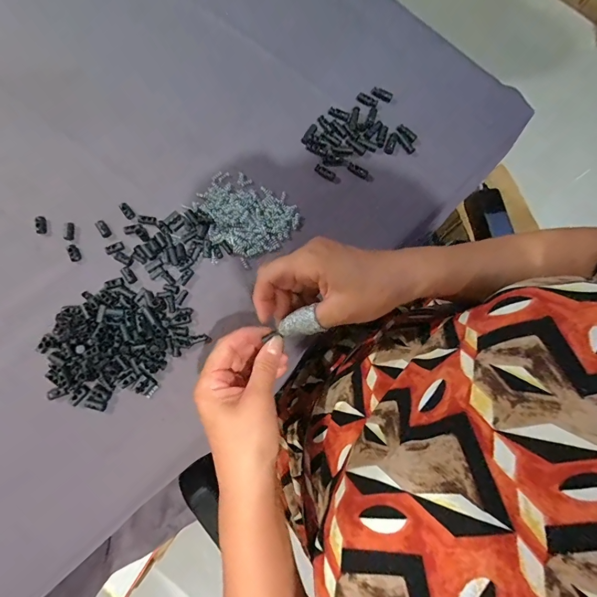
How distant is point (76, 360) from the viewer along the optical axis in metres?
0.340

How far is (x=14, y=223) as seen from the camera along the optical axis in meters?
0.384

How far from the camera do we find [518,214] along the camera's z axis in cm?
79.5

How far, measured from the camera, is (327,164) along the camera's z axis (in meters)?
0.400

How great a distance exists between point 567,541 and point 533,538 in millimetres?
14

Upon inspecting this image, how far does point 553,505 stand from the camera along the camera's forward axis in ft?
0.541

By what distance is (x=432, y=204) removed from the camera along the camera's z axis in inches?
16.34

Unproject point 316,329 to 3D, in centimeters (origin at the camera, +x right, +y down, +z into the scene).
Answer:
(1.5, 2.5, 28.0)

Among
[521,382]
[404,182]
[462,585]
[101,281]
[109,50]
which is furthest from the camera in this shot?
[109,50]

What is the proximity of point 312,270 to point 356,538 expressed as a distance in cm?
17.2

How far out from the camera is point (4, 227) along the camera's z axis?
383 millimetres

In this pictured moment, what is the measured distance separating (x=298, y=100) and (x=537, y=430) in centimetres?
41.3

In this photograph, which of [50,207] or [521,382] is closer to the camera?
[521,382]

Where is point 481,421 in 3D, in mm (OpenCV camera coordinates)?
(109, 73, 205)

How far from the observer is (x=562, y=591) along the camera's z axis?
0.144 metres

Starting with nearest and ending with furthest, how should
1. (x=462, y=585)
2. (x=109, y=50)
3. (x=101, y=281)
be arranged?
1. (x=462, y=585)
2. (x=101, y=281)
3. (x=109, y=50)

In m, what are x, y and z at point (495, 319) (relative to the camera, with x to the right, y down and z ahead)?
(0.130, 0.014, 0.228)

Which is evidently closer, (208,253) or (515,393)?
(515,393)

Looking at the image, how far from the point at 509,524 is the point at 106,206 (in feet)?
1.470

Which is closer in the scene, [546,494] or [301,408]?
[546,494]

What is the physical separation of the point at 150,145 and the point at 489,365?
422 millimetres

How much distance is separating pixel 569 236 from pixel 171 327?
385 millimetres

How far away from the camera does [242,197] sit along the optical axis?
391 millimetres
